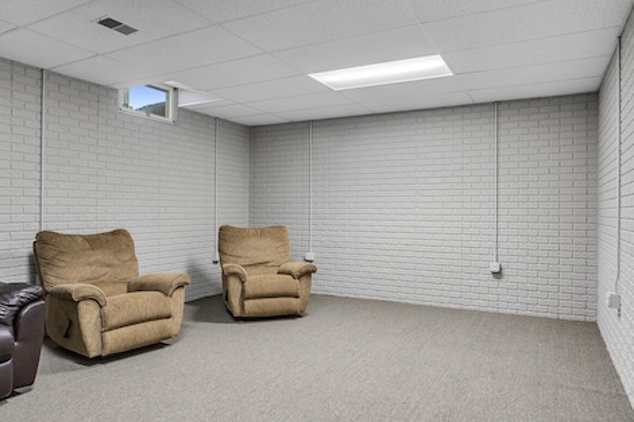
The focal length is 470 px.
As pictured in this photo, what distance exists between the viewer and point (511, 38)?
3574 millimetres

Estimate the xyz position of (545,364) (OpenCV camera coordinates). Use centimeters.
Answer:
(177, 119, 358)

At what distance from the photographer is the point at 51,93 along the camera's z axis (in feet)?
14.9

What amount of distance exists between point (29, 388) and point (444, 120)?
16.6 ft

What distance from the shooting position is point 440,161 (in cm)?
593

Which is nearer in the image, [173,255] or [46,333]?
[46,333]

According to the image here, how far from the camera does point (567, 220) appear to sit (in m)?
5.23

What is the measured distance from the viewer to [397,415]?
8.75 feet

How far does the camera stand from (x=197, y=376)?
330 centimetres

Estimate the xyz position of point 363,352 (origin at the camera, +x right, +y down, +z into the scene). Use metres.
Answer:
(0.39, 1.19, 3.90)

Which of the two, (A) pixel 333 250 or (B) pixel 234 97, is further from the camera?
(A) pixel 333 250

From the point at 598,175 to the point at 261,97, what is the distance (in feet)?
12.5

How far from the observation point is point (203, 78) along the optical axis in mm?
4739

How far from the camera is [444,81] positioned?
4.76 meters

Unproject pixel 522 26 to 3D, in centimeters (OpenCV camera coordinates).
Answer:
(146, -131, 335)

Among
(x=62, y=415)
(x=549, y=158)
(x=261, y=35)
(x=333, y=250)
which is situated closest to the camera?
(x=62, y=415)

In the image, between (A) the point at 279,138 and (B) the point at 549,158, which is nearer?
(B) the point at 549,158

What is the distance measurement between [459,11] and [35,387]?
3.76 meters

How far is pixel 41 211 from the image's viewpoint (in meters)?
4.44

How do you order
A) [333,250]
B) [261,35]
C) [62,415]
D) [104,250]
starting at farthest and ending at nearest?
[333,250] > [104,250] > [261,35] > [62,415]

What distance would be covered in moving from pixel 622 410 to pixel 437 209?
3443mm

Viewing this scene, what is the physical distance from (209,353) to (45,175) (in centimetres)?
236

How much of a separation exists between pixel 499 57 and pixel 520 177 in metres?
1.91
